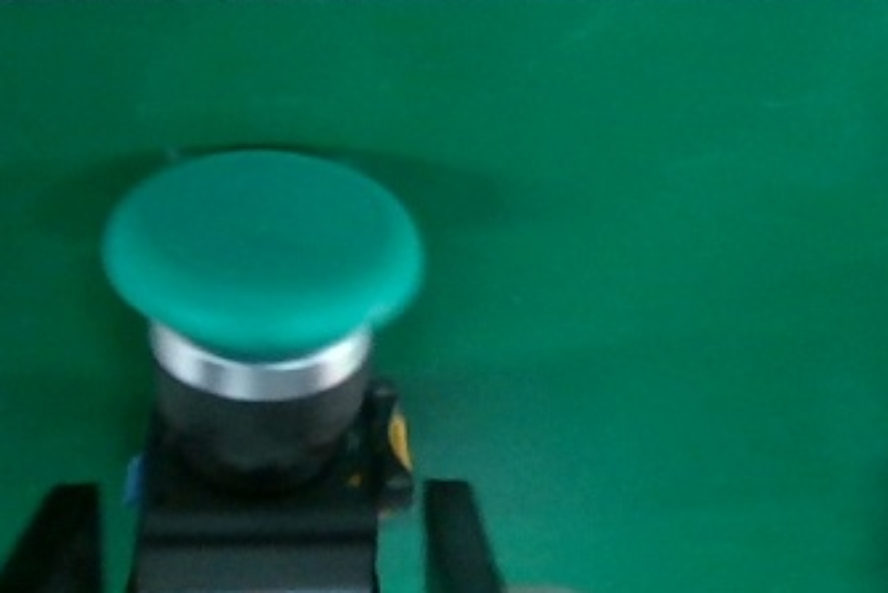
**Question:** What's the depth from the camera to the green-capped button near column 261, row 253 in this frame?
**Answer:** approx. 5.2 inches

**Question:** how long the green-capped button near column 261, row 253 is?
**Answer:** approx. 1.6 inches

